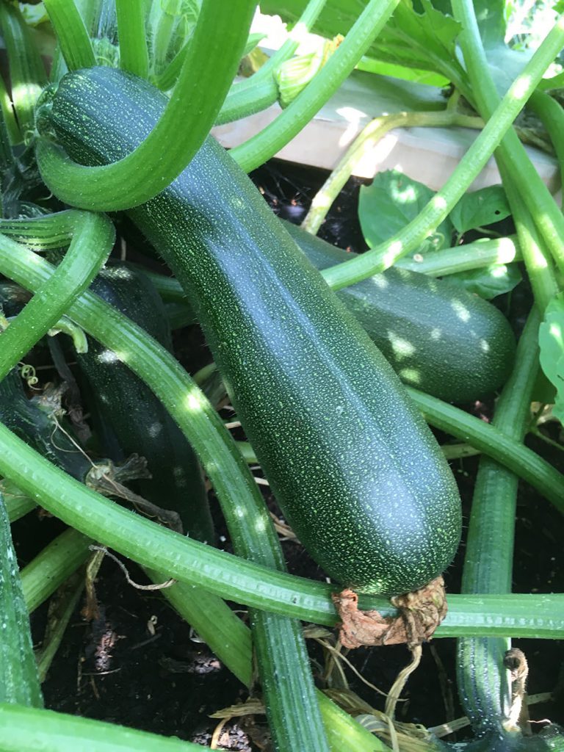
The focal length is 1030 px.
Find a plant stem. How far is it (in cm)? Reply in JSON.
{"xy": [496, 543], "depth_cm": 52.1}
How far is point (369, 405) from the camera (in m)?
0.46
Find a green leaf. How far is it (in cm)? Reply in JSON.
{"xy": [396, 209], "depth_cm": 63.7}
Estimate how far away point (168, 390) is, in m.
0.47
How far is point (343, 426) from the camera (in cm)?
45.6
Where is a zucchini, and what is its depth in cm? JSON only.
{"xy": [284, 353], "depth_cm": 46.3}
